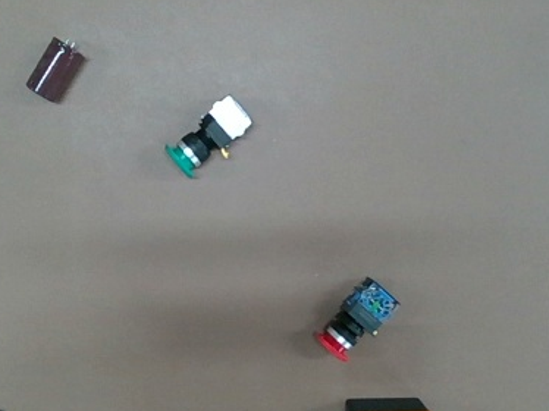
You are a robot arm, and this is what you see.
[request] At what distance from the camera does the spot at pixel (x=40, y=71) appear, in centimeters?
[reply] 48.8
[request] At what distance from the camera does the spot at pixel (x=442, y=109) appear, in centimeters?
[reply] 55.2
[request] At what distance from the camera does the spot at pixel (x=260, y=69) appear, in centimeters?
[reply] 53.1
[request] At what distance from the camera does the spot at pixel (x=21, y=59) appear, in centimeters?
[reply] 50.8
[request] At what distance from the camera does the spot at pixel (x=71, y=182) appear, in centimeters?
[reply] 52.4
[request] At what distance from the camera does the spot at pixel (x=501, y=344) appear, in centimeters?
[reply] 58.3
